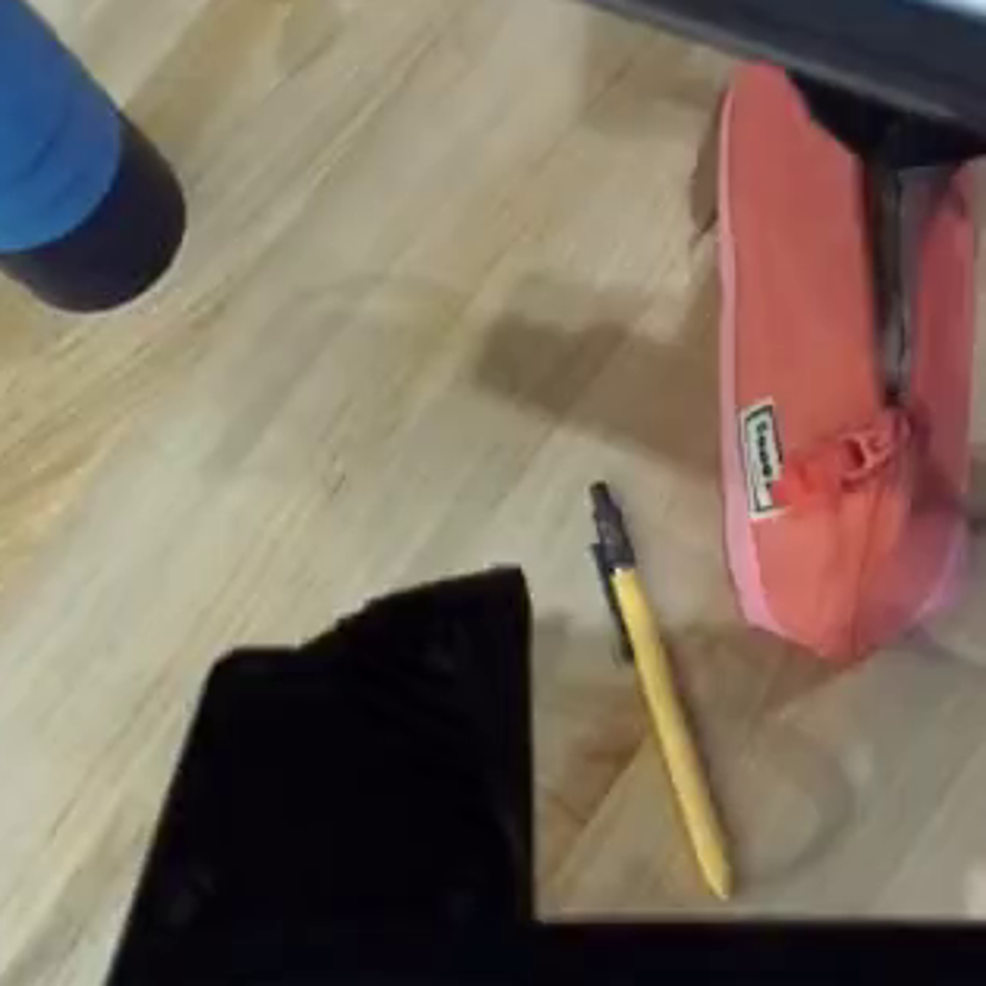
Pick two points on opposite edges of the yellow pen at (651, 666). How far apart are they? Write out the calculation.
Physical size ≈ 14.6 cm
Edges: (592, 489), (728, 897)
Apparent size = √((728 - 592)² + (897 - 489)²) = 430 px
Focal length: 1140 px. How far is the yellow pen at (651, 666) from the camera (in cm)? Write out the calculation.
Depth = focal length × physical size / apparent size = 1140 × 14.6 / 430 = 38.7 cm
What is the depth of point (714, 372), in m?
0.421
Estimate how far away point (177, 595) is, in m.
0.425
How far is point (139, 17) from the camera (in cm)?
47.8
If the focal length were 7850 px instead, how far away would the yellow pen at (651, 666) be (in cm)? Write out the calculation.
Depth = focal length × physical size / apparent size = 7850 × 14.6 / 430 = 266.5 cm
